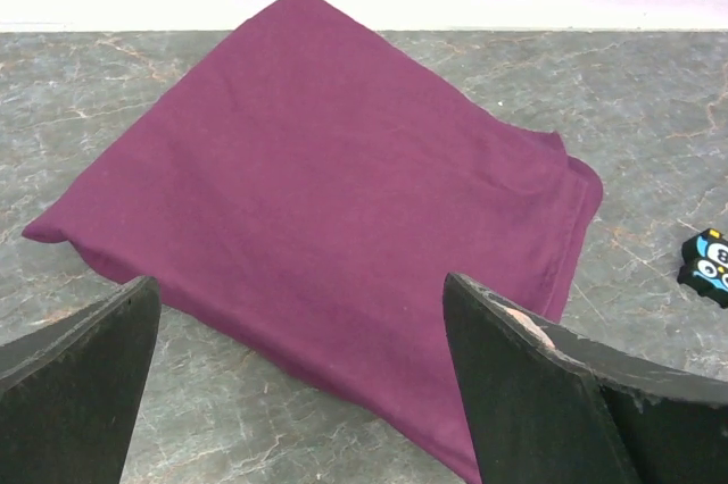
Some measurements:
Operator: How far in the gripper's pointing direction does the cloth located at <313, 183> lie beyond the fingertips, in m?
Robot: That'd be 0.196 metres.
